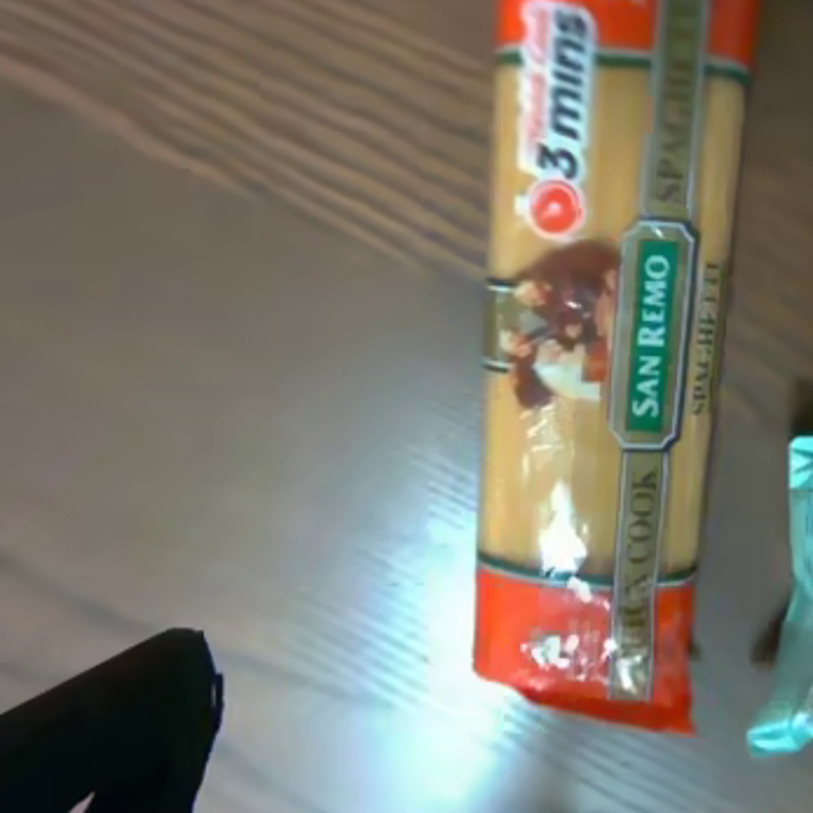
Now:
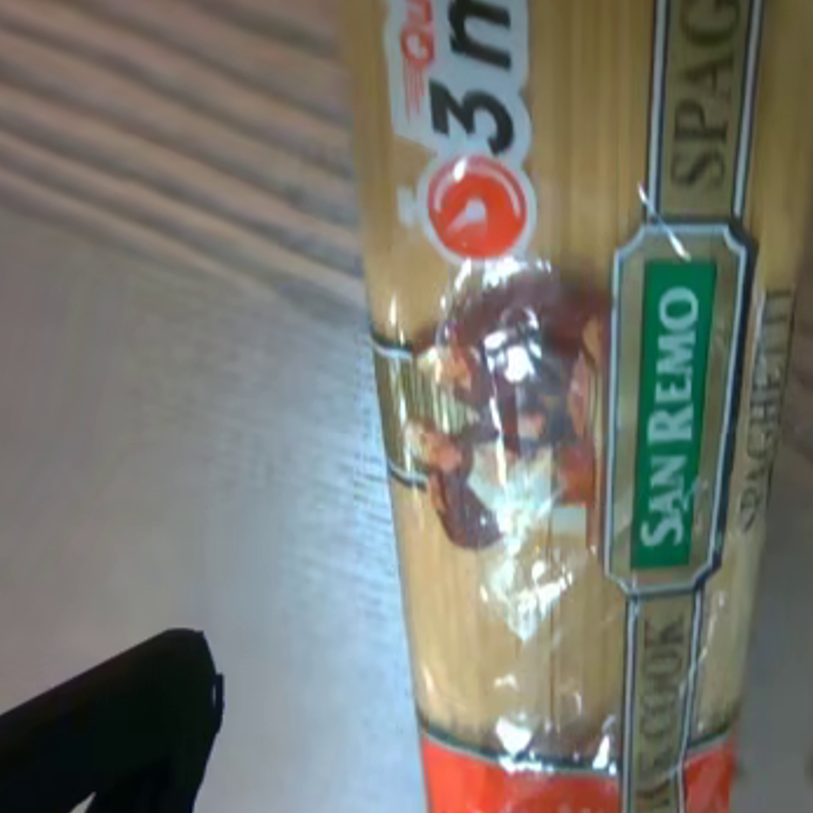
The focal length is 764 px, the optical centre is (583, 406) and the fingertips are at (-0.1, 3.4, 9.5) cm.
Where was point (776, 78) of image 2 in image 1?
[708, 150]
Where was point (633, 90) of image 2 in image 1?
[637, 152]
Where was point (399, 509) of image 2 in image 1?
[488, 390]
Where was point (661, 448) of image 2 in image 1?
[646, 350]
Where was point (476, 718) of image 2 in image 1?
[519, 541]
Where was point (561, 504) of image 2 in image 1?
[586, 381]
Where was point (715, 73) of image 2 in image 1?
[678, 146]
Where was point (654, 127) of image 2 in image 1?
[645, 170]
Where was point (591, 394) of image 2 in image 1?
[608, 313]
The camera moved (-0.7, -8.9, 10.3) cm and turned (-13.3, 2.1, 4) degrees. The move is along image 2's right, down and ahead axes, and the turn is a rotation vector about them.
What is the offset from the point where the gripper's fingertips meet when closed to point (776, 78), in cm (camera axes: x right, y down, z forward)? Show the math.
In image 1: (708, 150)
Lens distortion: small
Without the rotation = (708, 150) rotated by (13.3, -2.1, -4) degrees = (665, -74)
Disparity in y = -74 − 78 = -152 px
Pixels from centre = -74 − 406 = -480 px
Depth = (focal length × move down − pixels from centre × move ahead) ÷ disparity = (764 × (-8.9) − (-480) × 10.3) ÷ (-152) = (-6799.6 − (-4944)) ÷ (-152) = -1855.6 ÷ (-152) = 12.2 cm
Right of the camera = (x − centre x) × depth ÷ focal length = (776 − 583) × 12.2 ÷ 764 = 3.1 cm
Down from the camera = (y − centre y) × depth ÷ focal length = (78 − 406) × 12.2 ÷ 764 = -5.2 cm
Offset = (right, down, depth) − fingertips = (3.1, -5.2, 12.2) − (-0.1, 3.4, 9.5) = (3.2, -8.6, 2.7) cm
Between the fingers? no
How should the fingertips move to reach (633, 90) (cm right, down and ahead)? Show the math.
In image 1: (637, 152)
Lens distortion: small
Without the rotation = (637, 152) rotated by (13.3, -2.1, -4) degrees = (587, -68)
Disparity in y = -68 − 90 = -158 px
Pixels from centre = -68 − 406 = -474 px
Depth = (focal length × move down − pixels from centre × move ahead) ÷ disparity = (764 × (-8.9) − (-474) × 10.3) ÷ (-158) = (-6799.6 − (-4882.2)) ÷ (-158) = -1917.4 ÷ (-158) = 12.1 cm
Right of the camera = (x − centre x) × depth ÷ focal length = (633 − 583) × 12.1 ÷ 764 = 0.8 cm
Down from the camera = (y − centre y) × depth ÷ focal length = (90 − 406) × 12.1 ÷ 764 = -5.0 cm
Offset = (right, down, depth) − fingertips = (0.8, -5.0, 12.1) − (-0.1, 3.4, 9.5) = (0.9, -8.4, 2.6) cm
Between the fingers? no
